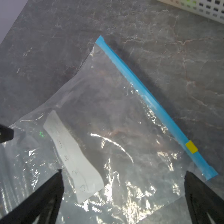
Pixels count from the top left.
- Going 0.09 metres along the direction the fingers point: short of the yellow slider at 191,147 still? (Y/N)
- N.
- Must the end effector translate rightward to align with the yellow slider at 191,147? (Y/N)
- Y.
